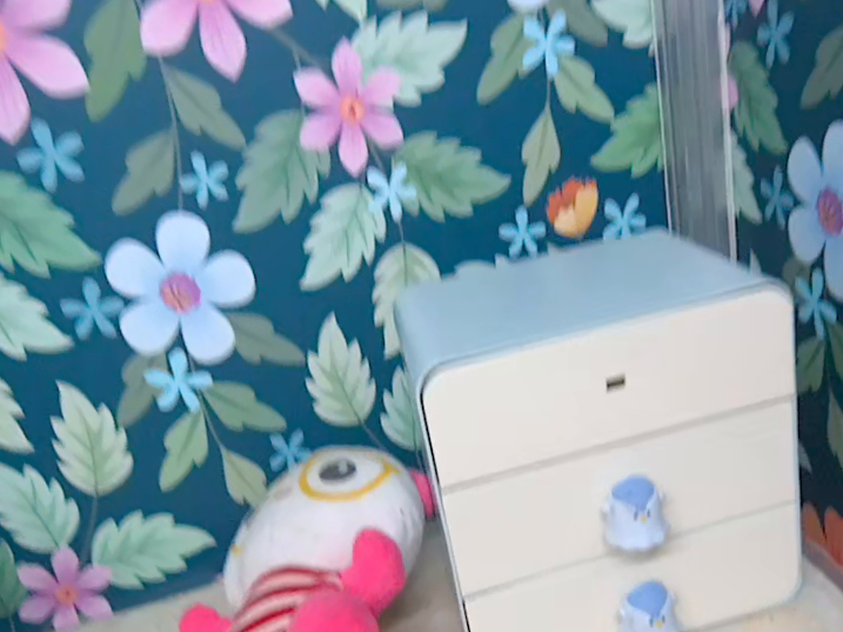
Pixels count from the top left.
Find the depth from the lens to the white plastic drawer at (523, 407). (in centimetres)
35.3 cm
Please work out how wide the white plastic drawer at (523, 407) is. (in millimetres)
51 mm
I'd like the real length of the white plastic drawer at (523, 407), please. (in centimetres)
17.0 cm
